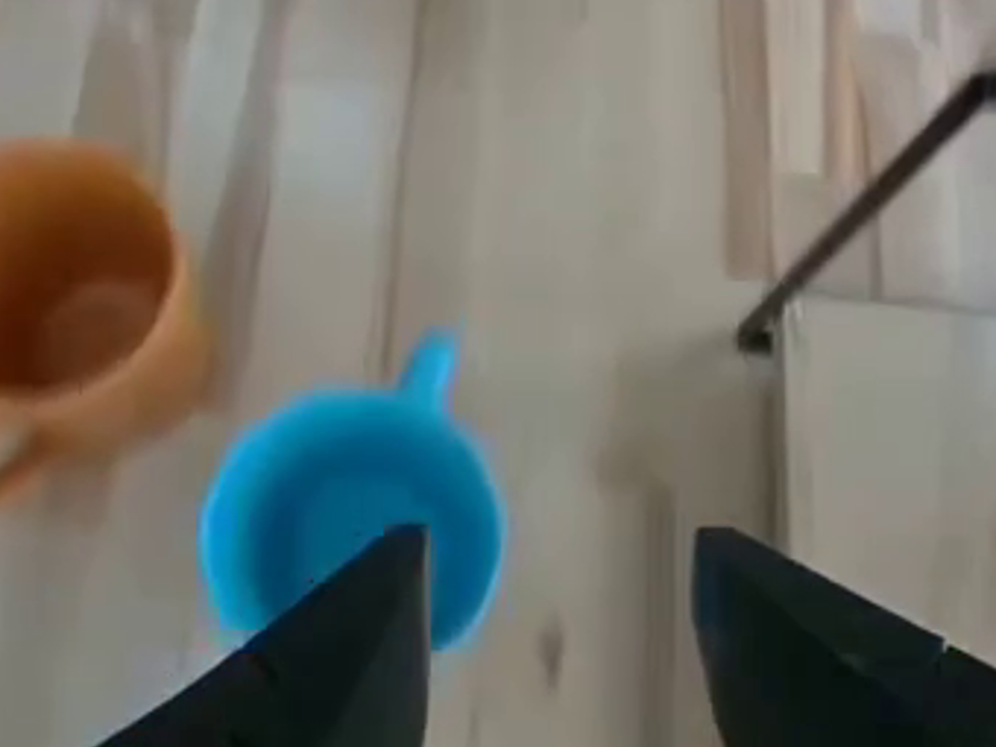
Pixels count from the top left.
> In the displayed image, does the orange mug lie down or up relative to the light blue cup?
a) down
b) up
b) up
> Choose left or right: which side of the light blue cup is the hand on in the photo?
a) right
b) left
a) right
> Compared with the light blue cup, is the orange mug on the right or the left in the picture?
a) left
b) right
a) left
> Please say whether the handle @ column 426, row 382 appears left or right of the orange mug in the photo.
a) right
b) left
a) right
